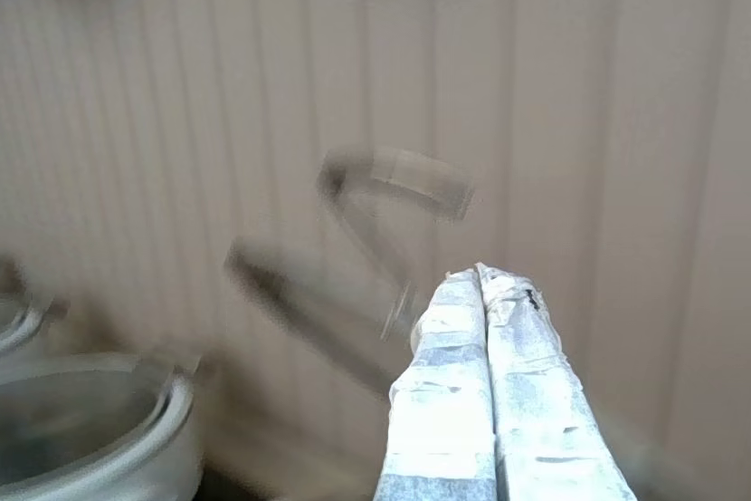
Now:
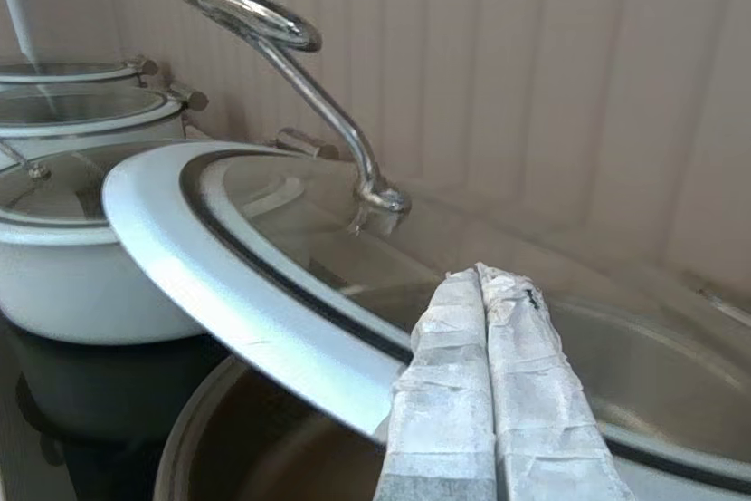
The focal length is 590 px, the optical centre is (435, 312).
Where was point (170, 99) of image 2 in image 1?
[30, 309]
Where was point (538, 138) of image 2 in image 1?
[392, 348]
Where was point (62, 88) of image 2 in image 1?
out of view
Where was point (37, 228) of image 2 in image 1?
out of view
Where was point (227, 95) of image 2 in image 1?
[87, 295]
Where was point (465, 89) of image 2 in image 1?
[325, 309]
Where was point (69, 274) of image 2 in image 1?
out of view
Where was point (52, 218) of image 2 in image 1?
out of view
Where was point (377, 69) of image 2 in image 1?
[243, 287]
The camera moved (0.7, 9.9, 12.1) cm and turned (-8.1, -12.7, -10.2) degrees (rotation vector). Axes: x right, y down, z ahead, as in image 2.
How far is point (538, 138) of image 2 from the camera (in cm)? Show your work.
Match in image 1: (392, 348)
Lens distortion: small
Without the rotation = (392, 348) rotated by (8.1, 12.7, 10.2) degrees = (525, 268)
Parallax in y = 268 − 138 = 130 px
Pixels from centre = 268 − 312 = -44 px
Depth = (focal length × move down − pixels from centre × move ahead) / parallax = (590 × 9.9 − (-44) × 12.1) / 130 = (5841 − (-532.4)) / 130 = 6373.4 / 130 = 49.0 cm
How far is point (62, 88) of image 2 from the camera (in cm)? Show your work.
Match in image 1: out of view, so can't triangulate
Depth ≈ 101.8 cm
